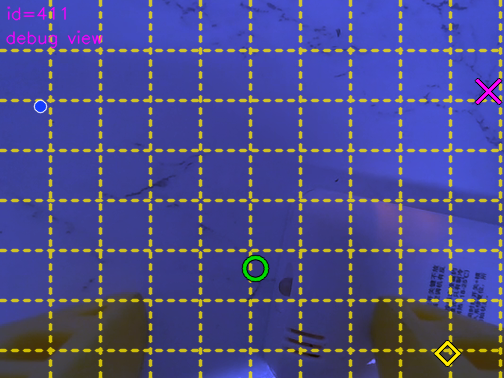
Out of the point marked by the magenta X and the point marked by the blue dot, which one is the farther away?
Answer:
point marked by the magenta X
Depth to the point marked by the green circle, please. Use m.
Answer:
0.101
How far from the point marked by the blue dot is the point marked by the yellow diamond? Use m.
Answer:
0.098
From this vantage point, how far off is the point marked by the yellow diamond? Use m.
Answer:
0.063
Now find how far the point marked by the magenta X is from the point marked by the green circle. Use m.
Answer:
0.098
